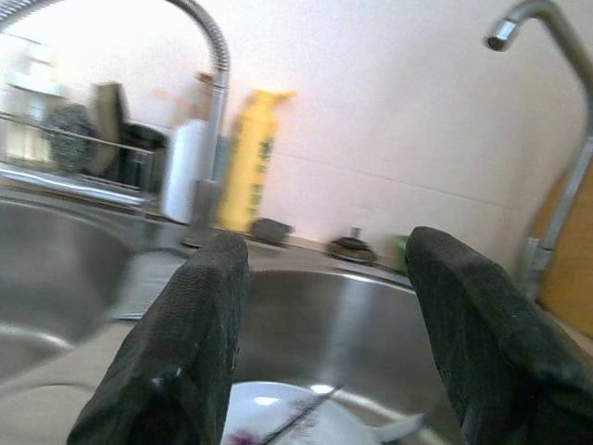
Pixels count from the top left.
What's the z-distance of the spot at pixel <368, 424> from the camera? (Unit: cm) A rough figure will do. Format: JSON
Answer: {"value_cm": 43}
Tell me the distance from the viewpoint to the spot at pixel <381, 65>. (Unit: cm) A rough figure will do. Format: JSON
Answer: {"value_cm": 54}
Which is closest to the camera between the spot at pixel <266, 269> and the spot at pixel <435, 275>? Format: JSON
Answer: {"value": "spot at pixel <435, 275>"}
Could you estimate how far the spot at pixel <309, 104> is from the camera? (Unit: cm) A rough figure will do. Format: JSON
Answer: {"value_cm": 54}
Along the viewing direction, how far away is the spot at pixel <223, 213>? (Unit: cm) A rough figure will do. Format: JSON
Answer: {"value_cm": 50}
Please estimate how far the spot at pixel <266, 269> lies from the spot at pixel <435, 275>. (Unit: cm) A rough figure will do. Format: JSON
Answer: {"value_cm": 35}
